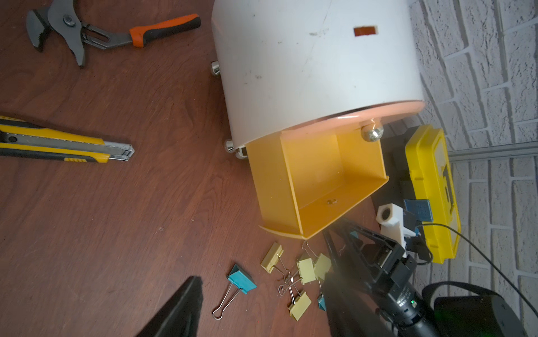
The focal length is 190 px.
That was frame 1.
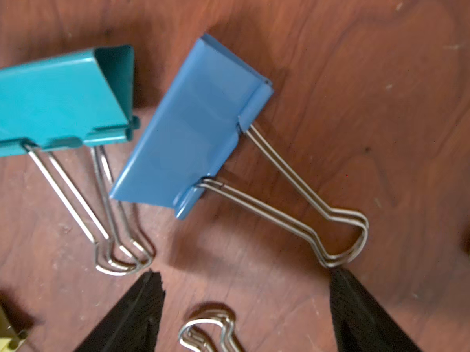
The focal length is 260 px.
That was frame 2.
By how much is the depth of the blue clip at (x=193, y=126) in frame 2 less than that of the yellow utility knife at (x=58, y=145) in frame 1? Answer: 13.2 cm
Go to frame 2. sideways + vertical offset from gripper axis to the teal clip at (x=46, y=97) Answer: left: 5.9 cm and up: 6.4 cm
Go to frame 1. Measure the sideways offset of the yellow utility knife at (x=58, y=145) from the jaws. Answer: left: 22.7 cm
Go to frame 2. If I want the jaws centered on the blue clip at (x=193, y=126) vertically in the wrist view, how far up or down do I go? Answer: up: 5.7 cm
